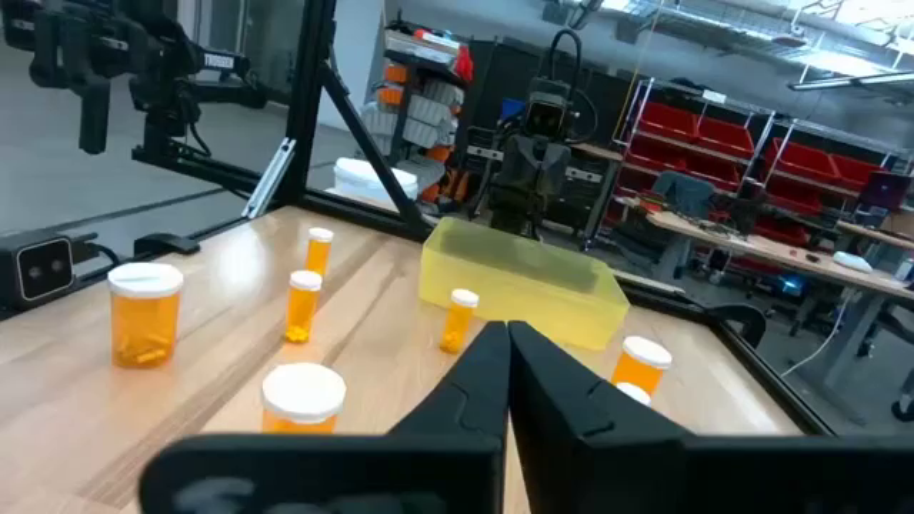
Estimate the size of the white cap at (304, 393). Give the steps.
True size: about 4.4 cm
Edge pixels: (262, 393), (344, 393)
Size in pixels = 344 - 262 = 82 px
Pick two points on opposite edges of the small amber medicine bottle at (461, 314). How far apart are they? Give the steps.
True size: about 6.5 cm
Edge pixels: (453, 351), (467, 290)
Size in pixels = sqrt((467 - 453)^2 + (351 - 290)^2) = 63 px
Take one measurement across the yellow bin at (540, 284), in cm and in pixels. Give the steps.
True size: about 24.2 cm
Edge pixels: (423, 252), (624, 315)
Size in pixels = sqrt((624 - 423)^2 + (315 - 252)^2) = 211 px
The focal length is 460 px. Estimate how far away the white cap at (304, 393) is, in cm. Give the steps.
Distance from the camera = focal length * true size / size in pixels = 460 * 4.4 / 82 = 24.7 cm
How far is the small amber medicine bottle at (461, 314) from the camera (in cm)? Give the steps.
Distance from the camera = focal length * true size / size in pixels = 460 * 6.5 / 63 = 47.5 cm
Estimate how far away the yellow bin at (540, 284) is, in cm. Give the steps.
Distance from the camera = focal length * true size / size in pixels = 460 * 24.2 / 211 = 52.8 cm
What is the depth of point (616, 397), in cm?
6.8
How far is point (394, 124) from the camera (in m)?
2.66
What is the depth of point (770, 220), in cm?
354.2
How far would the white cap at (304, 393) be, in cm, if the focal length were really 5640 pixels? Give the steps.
Distance from the camera = focal length * true size / size in pixels = 5640 * 4.4 / 82 = 302.6 cm
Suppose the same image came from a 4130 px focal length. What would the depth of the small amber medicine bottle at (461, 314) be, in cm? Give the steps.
Distance from the camera = focal length * true size / size in pixels = 4130 * 6.5 / 63 = 426.1 cm
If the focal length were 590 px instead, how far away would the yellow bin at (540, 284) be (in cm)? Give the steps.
Distance from the camera = focal length * true size / size in pixels = 590 * 24.2 / 211 = 67.7 cm
